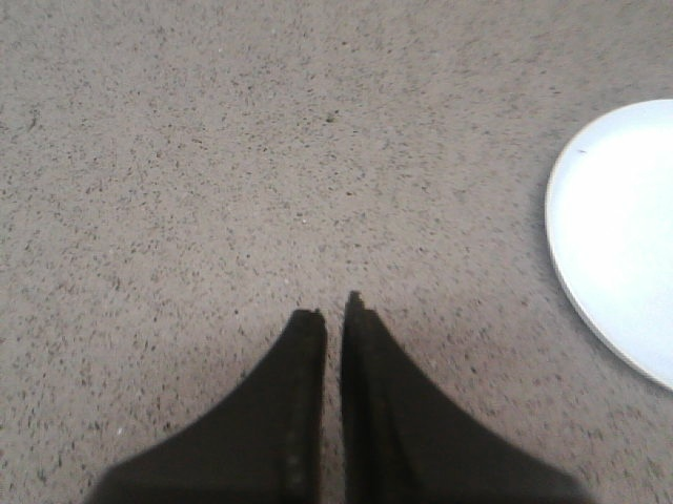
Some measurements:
From the camera's point of view, is point [475, 473] more than 0.029 metres away? Format: JSON

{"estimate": true}

Is point [378, 150] in excess of 0.5 metres from the lens? Format: JSON

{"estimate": false}

Estimate, in the real 3D scene, the distance from point [369, 303] to point [259, 310]. (in m) Format: JSON

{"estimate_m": 0.06}

